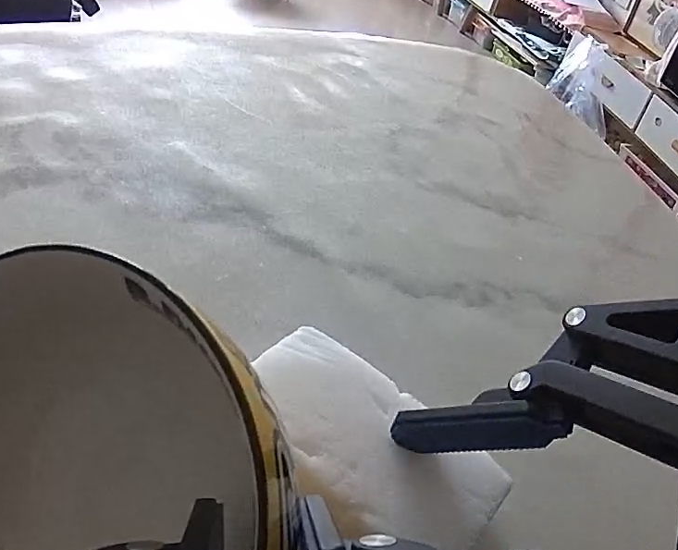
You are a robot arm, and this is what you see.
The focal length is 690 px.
What depth does the camera see the marble table seen at [184, 158] at, in centimetres? 37 cm
farther from camera: the surface at [239, 12] or the surface at [419, 120]? the surface at [239, 12]
Can you estimate how far the surface at [383, 20] is from the marble table seen at [184, 158], in centimetres? 289 cm
How much distance separates the camera from the surface at [197, 294], in centimetres? 29 cm
How much farther off is the surface at [383, 20] than the surface at [541, 59], in centimetres? 40 cm
Tell me the distance between the camera and the surface at [173, 52]. In centimetres, please. 47 cm
Guess how far the surface at [206, 198] is from the lens. In centimetres, please. 34 cm
